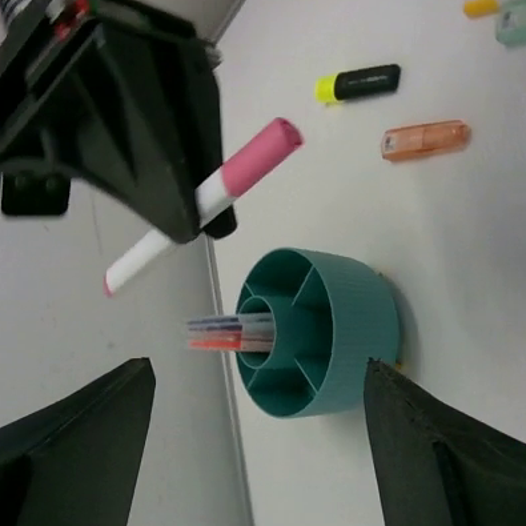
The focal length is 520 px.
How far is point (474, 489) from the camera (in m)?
0.069
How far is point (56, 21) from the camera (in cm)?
18.7
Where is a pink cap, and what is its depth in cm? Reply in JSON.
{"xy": [280, 137], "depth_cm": 16.6}
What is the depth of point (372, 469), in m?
0.489
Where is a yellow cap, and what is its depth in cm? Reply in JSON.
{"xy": [324, 89], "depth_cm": 54.6}
